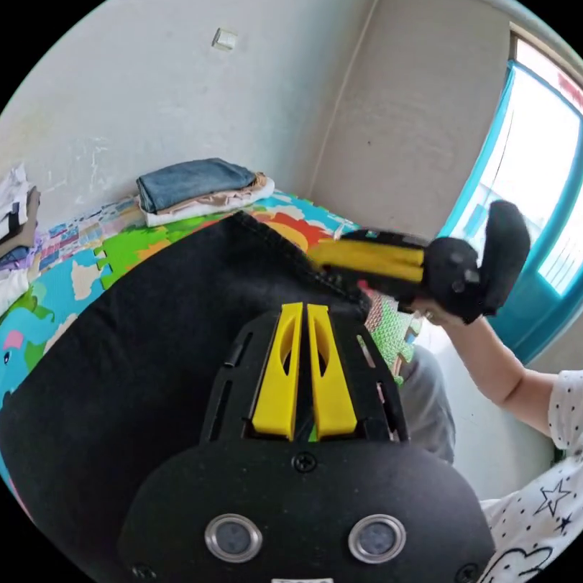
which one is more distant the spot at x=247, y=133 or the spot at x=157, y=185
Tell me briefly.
The spot at x=247, y=133 is further.
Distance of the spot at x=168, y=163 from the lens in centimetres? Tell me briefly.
81.9 centimetres or so.
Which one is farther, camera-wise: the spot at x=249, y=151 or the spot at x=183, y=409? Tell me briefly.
The farther one is the spot at x=249, y=151.
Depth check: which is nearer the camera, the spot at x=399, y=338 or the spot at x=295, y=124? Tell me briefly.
Closer: the spot at x=399, y=338
